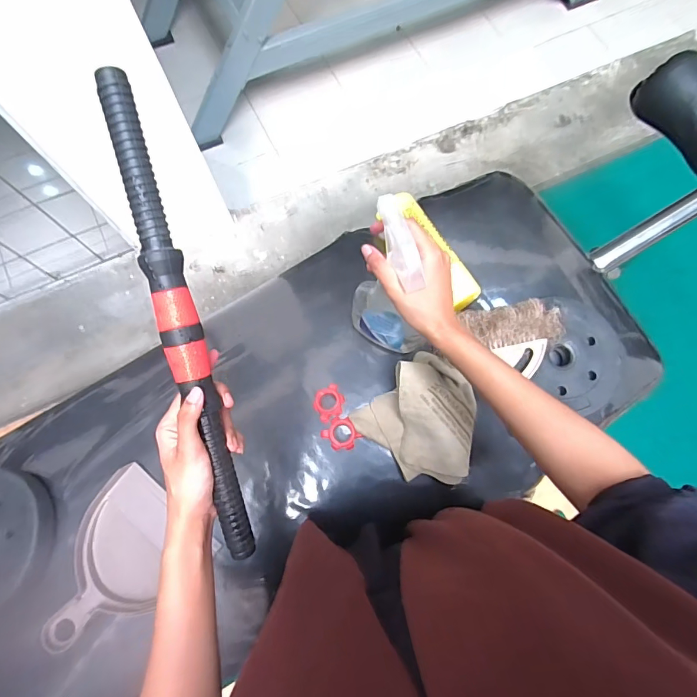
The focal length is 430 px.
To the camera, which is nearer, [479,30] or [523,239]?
[523,239]

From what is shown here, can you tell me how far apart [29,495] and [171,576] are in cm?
33.0

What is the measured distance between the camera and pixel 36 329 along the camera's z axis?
1.271 meters

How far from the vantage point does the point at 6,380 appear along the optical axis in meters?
1.262

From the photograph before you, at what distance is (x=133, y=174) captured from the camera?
0.315m

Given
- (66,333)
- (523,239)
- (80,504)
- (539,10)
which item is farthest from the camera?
(539,10)

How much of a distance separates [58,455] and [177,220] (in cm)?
85.6

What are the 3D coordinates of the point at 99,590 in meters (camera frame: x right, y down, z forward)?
(-0.298, 0.289, 0.509)

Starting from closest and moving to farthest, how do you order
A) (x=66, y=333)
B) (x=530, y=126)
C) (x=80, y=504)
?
(x=80, y=504) < (x=66, y=333) < (x=530, y=126)

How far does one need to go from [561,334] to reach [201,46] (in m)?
2.173

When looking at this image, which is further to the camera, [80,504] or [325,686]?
[80,504]

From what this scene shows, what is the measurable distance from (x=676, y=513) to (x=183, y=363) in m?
0.359

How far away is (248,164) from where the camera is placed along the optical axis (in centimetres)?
178.0

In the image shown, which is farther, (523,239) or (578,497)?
(523,239)

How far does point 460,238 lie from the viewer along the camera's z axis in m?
0.697

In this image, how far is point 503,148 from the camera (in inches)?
55.30

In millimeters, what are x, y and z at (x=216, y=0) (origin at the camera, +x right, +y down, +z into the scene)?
(-575, -1514, 1853)

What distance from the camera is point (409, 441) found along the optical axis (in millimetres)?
531

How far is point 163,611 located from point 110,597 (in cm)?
26.9

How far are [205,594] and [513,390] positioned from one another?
303 millimetres

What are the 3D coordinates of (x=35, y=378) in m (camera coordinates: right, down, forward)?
(-0.884, 0.085, 1.200)

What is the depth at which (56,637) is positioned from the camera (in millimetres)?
485

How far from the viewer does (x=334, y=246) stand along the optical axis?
2.186 feet
